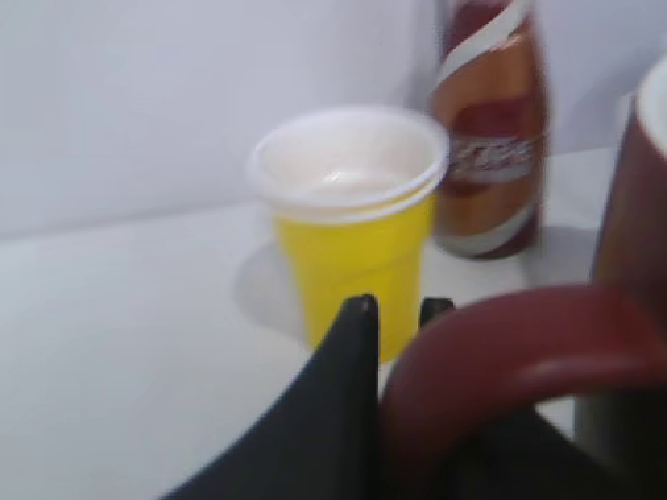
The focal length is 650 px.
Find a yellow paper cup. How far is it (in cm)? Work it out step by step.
Pixel: (346, 176)
Opposite edges: (314, 344), (358, 107)
Apparent span = sqrt((358 - 314)^2 + (344 - 107)^2) = 241 px
Real span ≈ 9.7 cm
Distance = focal length * real span / apparent span = 650 * 9.7 / 241 = 26.2 cm
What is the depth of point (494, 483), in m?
0.065
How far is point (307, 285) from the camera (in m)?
0.238
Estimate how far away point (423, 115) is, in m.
0.365
